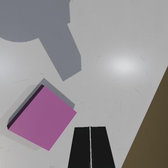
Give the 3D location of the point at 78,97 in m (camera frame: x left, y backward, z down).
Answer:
(0.007, -0.189, 0.017)

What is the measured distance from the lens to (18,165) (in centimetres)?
16.0

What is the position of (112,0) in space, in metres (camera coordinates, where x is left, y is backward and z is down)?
(-0.037, -0.194, -0.109)

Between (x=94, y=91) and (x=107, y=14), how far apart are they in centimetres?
10.3

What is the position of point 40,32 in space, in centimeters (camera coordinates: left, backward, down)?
(4.4, -15.1, -5.3)

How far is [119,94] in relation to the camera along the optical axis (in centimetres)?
23.0

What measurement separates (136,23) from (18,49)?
17.6 cm

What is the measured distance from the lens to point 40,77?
15.8 centimetres

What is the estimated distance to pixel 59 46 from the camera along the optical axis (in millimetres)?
165

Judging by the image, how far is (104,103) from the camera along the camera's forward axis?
21.6cm

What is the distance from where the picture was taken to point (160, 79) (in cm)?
28.7

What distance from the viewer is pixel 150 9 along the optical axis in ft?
0.780

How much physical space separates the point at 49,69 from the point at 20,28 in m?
0.048

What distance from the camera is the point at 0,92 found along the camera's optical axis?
0.140m

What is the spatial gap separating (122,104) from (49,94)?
0.130m

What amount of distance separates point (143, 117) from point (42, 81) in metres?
0.205

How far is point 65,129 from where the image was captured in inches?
7.32

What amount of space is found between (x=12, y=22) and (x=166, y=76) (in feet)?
7.259
